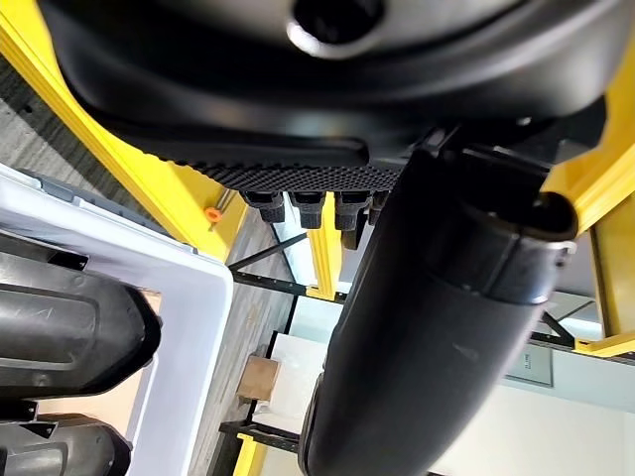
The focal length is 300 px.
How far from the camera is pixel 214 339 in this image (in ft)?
1.526

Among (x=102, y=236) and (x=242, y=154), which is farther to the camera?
(x=102, y=236)

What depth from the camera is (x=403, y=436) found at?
0.070 m

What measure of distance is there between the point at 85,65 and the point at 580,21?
0.069 meters

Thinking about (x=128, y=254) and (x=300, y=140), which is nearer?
(x=300, y=140)

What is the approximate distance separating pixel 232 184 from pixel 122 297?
1.107 ft

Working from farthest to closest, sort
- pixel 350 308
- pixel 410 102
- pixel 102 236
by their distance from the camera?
pixel 102 236 > pixel 350 308 > pixel 410 102

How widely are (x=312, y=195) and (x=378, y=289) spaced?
0.071 m

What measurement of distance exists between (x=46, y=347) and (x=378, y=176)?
0.350 meters

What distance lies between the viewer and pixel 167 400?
447 millimetres

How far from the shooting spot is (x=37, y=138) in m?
0.585

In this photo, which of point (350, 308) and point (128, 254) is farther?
point (128, 254)

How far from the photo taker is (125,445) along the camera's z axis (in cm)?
34.6

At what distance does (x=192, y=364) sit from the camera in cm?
45.7

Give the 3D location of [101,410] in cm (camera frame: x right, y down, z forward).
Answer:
(-27.3, 18.8, 35.7)

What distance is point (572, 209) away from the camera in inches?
2.05

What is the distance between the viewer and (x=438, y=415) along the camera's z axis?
0.065m

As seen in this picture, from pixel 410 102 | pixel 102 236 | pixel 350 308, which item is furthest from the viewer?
pixel 102 236

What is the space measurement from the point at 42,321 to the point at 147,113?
321 mm

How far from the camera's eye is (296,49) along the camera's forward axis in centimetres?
4.2

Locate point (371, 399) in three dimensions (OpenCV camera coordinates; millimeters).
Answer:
(9, 34, 69)

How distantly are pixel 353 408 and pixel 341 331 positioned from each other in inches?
0.71

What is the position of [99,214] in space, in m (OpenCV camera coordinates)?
(-0.202, -0.032, 0.263)
